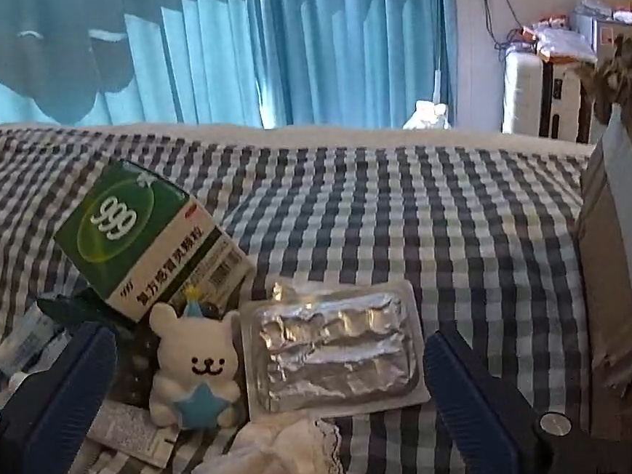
Relative to the box at (140,238), is the camera's pointing error a rightward one?
=> yes
Say the box at (140,238) is blown rightward. Does it drift toward the edge or the middle of the image?
=> the middle
